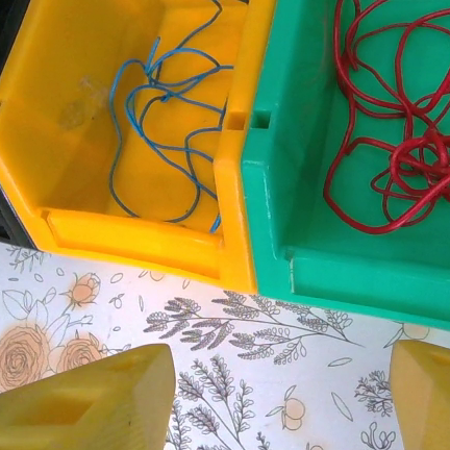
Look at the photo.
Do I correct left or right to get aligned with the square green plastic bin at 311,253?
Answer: right
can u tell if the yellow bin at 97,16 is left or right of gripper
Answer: left
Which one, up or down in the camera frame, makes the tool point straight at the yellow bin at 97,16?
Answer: up
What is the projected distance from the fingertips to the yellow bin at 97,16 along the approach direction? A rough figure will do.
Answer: around 183 millimetres
